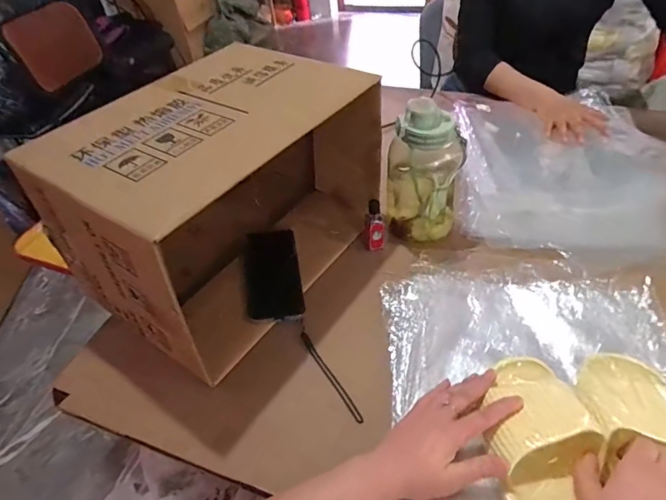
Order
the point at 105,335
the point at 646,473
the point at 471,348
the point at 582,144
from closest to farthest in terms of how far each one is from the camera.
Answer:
the point at 646,473 < the point at 471,348 < the point at 105,335 < the point at 582,144

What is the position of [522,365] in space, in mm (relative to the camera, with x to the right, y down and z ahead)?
(220, 135, 522)

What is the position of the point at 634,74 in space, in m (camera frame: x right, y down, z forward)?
(1.455, -0.846, 2.168)

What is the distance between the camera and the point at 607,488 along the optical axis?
394 millimetres

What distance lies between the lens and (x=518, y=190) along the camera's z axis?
0.749m

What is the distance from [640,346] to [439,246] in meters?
0.289

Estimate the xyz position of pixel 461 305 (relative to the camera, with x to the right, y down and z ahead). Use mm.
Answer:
(174, 76, 606)

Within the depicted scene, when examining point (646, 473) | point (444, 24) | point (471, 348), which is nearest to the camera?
point (646, 473)

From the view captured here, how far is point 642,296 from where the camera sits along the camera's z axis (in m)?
0.576

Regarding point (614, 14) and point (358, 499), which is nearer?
point (358, 499)

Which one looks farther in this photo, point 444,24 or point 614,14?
point 614,14

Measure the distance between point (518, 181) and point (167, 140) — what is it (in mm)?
564

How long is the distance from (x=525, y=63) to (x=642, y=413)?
84.6 centimetres

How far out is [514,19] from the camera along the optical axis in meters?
1.001

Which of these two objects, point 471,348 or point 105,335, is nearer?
point 471,348

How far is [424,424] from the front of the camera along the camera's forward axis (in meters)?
0.471

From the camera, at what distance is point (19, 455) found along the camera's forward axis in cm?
124.1

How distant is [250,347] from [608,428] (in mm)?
409

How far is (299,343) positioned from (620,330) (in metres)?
0.402

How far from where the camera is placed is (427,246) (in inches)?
28.19

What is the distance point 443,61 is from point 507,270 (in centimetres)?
99.6

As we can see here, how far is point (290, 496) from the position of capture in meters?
0.423
